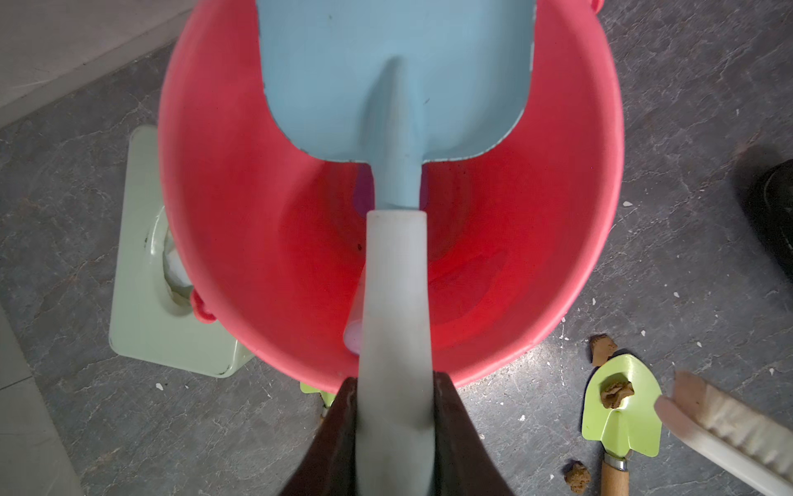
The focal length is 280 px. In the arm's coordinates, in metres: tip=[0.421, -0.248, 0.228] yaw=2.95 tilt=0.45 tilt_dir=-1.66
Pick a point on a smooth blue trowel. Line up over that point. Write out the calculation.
Smooth blue trowel: pixel (395, 77)
Where the gripper would land: (396, 394)
Offset right in the image ≈ 0.000 m
Offset up in the image ≈ 0.098 m
Image right, in the arm's axes = (cos(yaw), sin(yaw)) = (cos(2.95), sin(2.95)) = (-0.982, 0.190)
Image up, in the arm's axes = (-sin(yaw), cos(yaw)) = (-0.190, -0.982)
Move = offset right × image right + offset up × image up = 0.000 × (-0.982, 0.190) + 0.098 × (-0.190, -0.982) = (-0.019, -0.096) m
Goal = tip + move = (0.421, -0.248) + (-0.019, -0.096) = (0.402, -0.344) m
Distance to move = √((-0.019)² + (-0.096)²) = 0.098 m
Lined up before the move (within 0.02 m)? 0.098 ≥ 0.02, so no
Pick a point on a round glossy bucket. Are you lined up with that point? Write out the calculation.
Round glossy bucket: pixel (223, 193)
Where the gripper would land: (396, 394)
Offset right in the image ≈ -0.094 m
Offset up in the image ≈ 0.071 m
Image right, in the arm's axes = (cos(yaw), sin(yaw)) = (cos(2.95), sin(2.95)) = (-0.982, 0.190)
Image up, in the arm's axes = (-sin(yaw), cos(yaw)) = (-0.190, -0.982)
Move = offset right × image right + offset up × image up = -0.094 × (-0.982, 0.190) + 0.071 × (-0.190, -0.982) = (0.079, -0.088) m
Goal = tip + move = (0.421, -0.248) + (0.079, -0.088) = (0.500, -0.336) m
Distance to move = √(0.079² + (-0.088)²) = 0.118 m
Lined up (within 0.02 m)? 0.118 ≥ 0.02, so no
